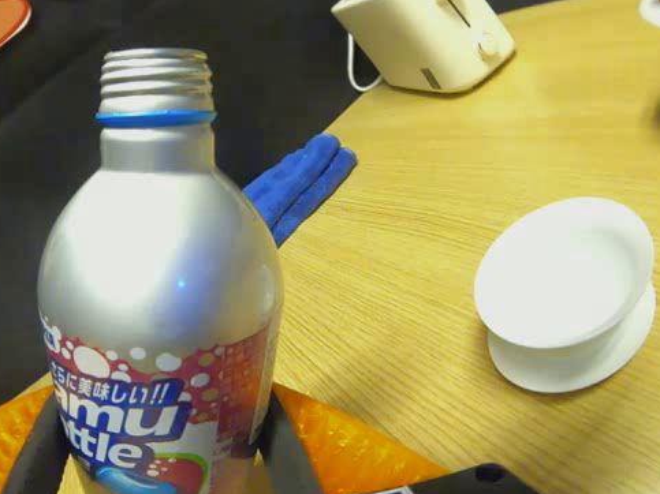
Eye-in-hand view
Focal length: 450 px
If I'm looking through this camera, how far away is the spot at (x=175, y=150)? I need it in m.

0.081 meters

The spot at (x=135, y=423) further away than the spot at (x=493, y=161)? (Y/N)

N

what's the real distance the spot at (x=200, y=244) to the spot at (x=521, y=189)
I need it in m.

0.292 meters

The spot at (x=325, y=317) closer than 0.63 meters to the lens? (Y/N)

Y

